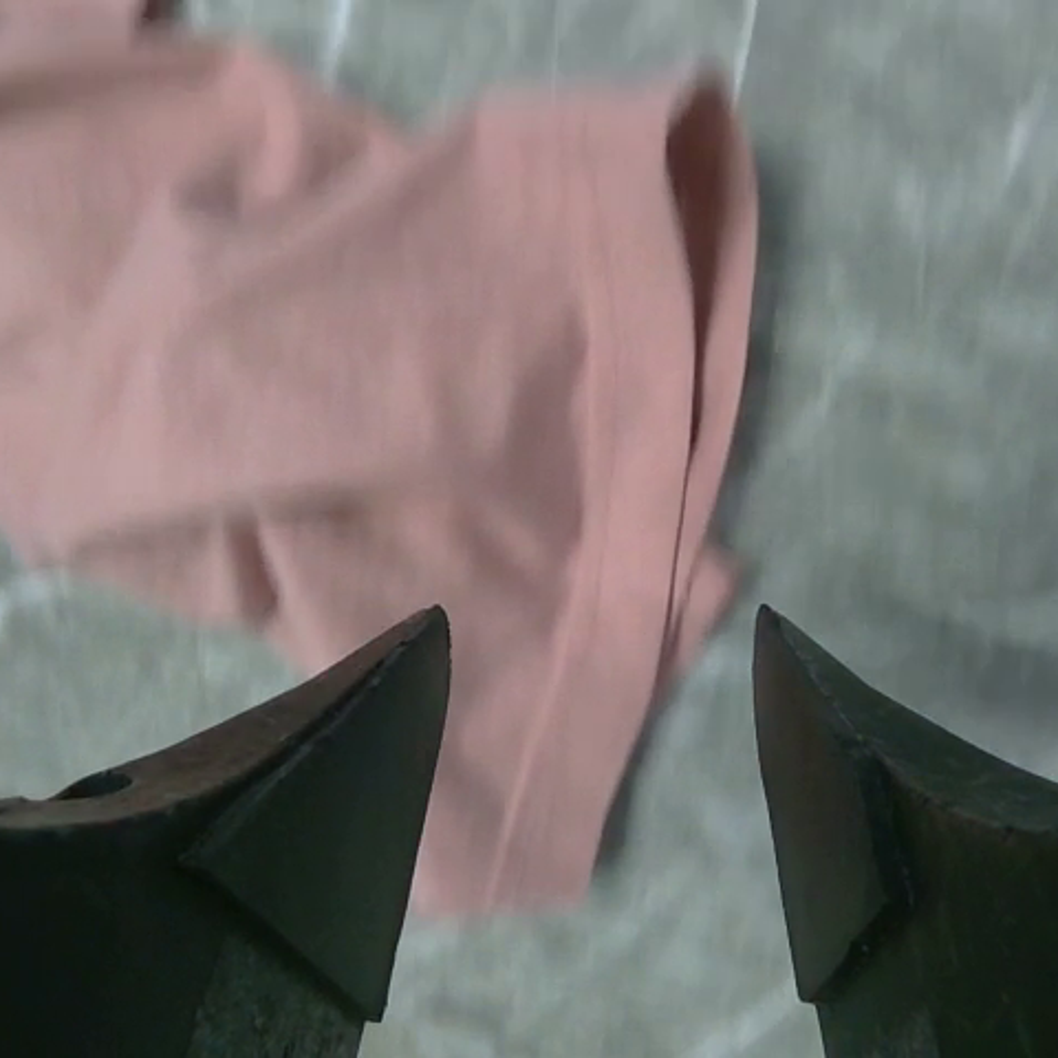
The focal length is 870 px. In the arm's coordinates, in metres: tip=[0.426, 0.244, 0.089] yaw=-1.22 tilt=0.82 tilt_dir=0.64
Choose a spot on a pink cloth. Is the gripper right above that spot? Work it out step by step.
Pink cloth: pixel (274, 362)
Going straight down, the gripper lands at: (692, 571)
Gap right in the picture ~ -0.086 m
Gap up in the picture ~ 0.050 m
Picture right, in the arm's axes = (cos(yaw), sin(yaw)) = (cos(-1.22), sin(-1.22)) = (0.344, -0.939)
Picture up, in the arm's axes = (-sin(yaw), cos(yaw)) = (0.939, 0.344)
Move = gap right * picture right + gap up * picture up = -0.086 * (0.344, -0.939) + 0.050 * (0.939, 0.344) = (0.017, 0.098) m
Goal = tip + move = (0.426, 0.244) + (0.017, 0.098) = (0.443, 0.342) m
Distance to move = sqrt(0.017**2 + 0.098**2) = 0.099 m
Lined up (within 0.02 m)? 0.099 >= 0.02, so no
